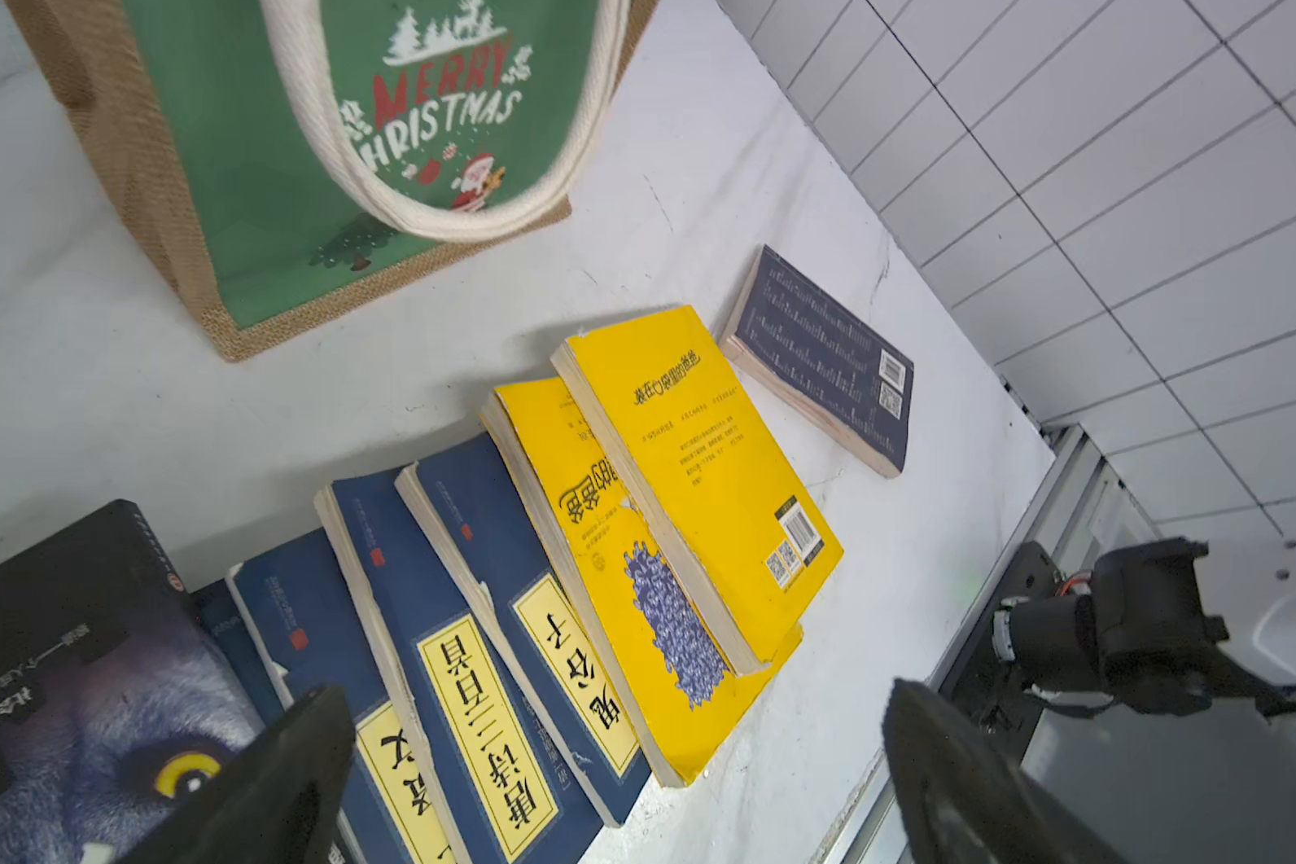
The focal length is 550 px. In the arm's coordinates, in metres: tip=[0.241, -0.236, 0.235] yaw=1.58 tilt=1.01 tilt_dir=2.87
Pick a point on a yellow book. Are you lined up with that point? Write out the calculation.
Yellow book: pixel (685, 697)
Going straight down, the gripper lands at: (445, 706)
Offset right in the image ≈ 0.122 m
Offset up in the image ≈ 0.004 m
Image right, in the arm's axes = (cos(yaw), sin(yaw)) = (cos(1.58), sin(1.58)) = (-0.009, 1.000)
Image up, in the arm's axes = (-sin(yaw), cos(yaw)) = (-1.000, -0.009)
Move = offset right × image right + offset up × image up = 0.122 × (-0.009, 1.000) + 0.004 × (-1.000, -0.009) = (-0.005, 0.122) m
New position = tip + move = (0.241, -0.236) + (-0.005, 0.122) = (0.236, -0.114) m
Distance to move = √((-0.005)² + 0.122²) = 0.122 m
Lined up (within 0.02 m)? 0.122 ≥ 0.02, so no
